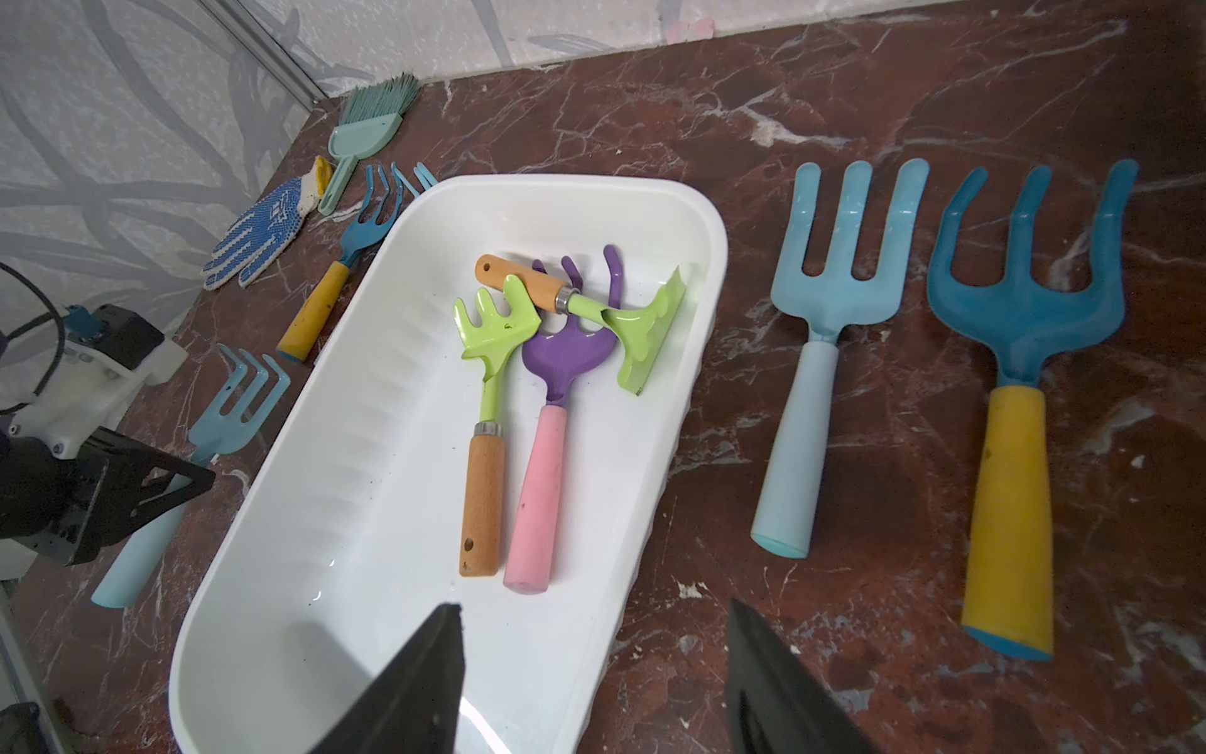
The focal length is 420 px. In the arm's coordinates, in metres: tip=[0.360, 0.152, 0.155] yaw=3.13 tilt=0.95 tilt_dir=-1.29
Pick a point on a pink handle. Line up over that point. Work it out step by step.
Pink handle: at (529, 558)
Going straight down, the gripper lands at: (698, 605)
Error right in the picture: about -0.085 m
Error up in the picture: about 0.021 m
Picture right, in the arm's axes = (cos(yaw), sin(yaw)) = (cos(3.13), sin(3.13)) = (-1.000, 0.012)
Picture up, in the arm's axes = (-sin(yaw), cos(yaw)) = (-0.012, -1.000)
Move = error right * picture right + error up * picture up = -0.085 * (-1.000, 0.012) + 0.021 * (-0.012, -1.000) = (0.085, -0.022) m
New position = tip + move = (0.360, 0.152) + (0.085, -0.022) = (0.445, 0.130) m
Distance to move = sqrt(0.085^2 + (-0.022)^2) = 0.088 m
Lined up before the move (within 0.02 m)? 0.088 >= 0.02, so no
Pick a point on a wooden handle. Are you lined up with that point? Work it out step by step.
Wooden handle: at (487, 446)
Going straight down, the gripper lands at: (698, 605)
Error right in the picture: about -0.123 m
Error up in the picture: about 0.085 m
Picture right, in the arm's axes = (cos(yaw), sin(yaw)) = (cos(3.13), sin(3.13)) = (-1.000, 0.012)
Picture up, in the arm's axes = (-sin(yaw), cos(yaw)) = (-0.012, -1.000)
Move = error right * picture right + error up * picture up = -0.123 * (-1.000, 0.012) + 0.085 * (-0.012, -1.000) = (0.122, -0.086) m
New position = tip + move = (0.360, 0.152) + (0.122, -0.086) = (0.482, 0.066) m
Distance to move = sqrt(0.122^2 + (-0.086)^2) = 0.149 m
Lined up (within 0.02 m)? 0.149 >= 0.02, so no
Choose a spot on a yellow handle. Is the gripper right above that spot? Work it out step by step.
Yellow handle: at (1007, 601)
Going straight down, the gripper lands at: (698, 605)
Error right in the picture: about 0.119 m
Error up in the picture: about 0.004 m
Picture right, in the arm's axes = (cos(yaw), sin(yaw)) = (cos(3.13), sin(3.13)) = (-1.000, 0.012)
Picture up, in the arm's axes = (-sin(yaw), cos(yaw)) = (-0.012, -1.000)
Move = error right * picture right + error up * picture up = 0.119 * (-1.000, 0.012) + 0.004 * (-0.012, -1.000) = (-0.119, -0.003) m
New position = tip + move = (0.360, 0.152) + (-0.119, -0.003) = (0.241, 0.149) m
Distance to move = sqrt((-0.119)^2 + (-0.003)^2) = 0.119 m
Lined up (within 0.02 m)? 0.119 >= 0.02, so no
